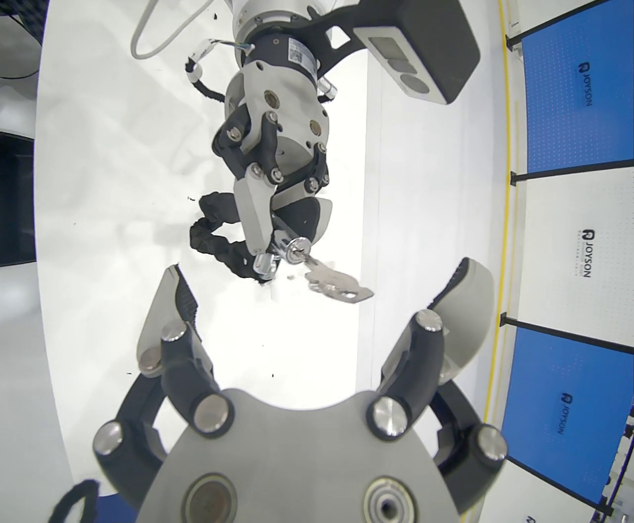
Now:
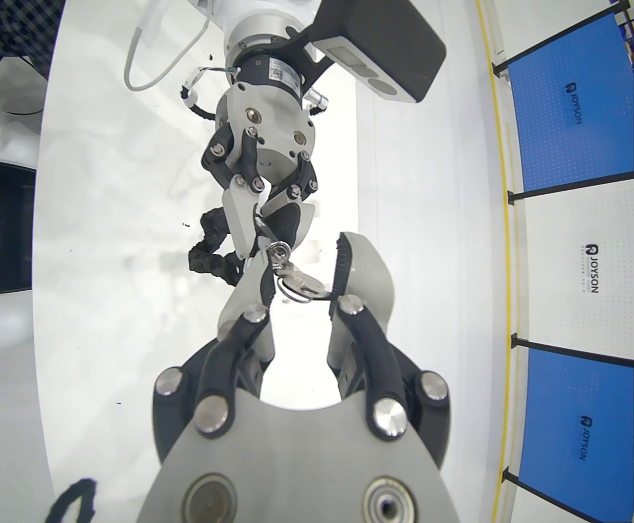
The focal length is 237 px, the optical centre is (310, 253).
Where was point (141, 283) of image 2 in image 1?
[146, 257]
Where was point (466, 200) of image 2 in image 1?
[469, 180]
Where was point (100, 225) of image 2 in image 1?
[102, 198]
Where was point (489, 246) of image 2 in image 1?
[487, 227]
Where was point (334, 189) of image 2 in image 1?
[339, 165]
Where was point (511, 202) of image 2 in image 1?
[513, 183]
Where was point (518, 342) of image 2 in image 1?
[507, 321]
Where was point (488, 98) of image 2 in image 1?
[499, 72]
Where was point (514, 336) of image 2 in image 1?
[503, 315]
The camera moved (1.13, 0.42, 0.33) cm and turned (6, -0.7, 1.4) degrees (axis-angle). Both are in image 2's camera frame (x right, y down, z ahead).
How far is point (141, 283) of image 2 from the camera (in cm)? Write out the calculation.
In image 1: (146, 257)
Lens distortion: small
Without the rotation = (146, 257) rotated by (-6, 0.7, -1.4) degrees = (149, 286)
Disparity in x = 149 − 141 = 8 px, too small to triangulate
Depth by eye ≈ 37.9 cm
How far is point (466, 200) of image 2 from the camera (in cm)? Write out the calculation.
In image 1: (469, 180)
Lens distortion: too large to triangulate
Depth by eye ≈ 207.9 cm
